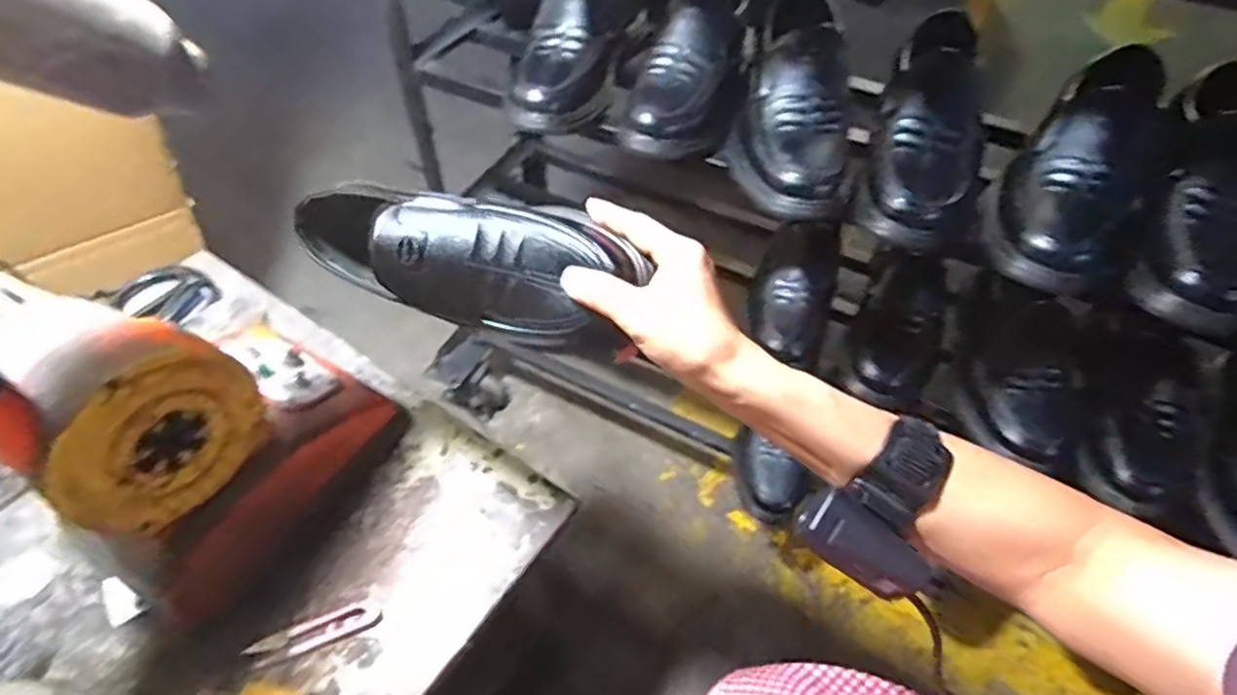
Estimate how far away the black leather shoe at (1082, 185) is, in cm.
53.9
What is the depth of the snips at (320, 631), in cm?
50.9
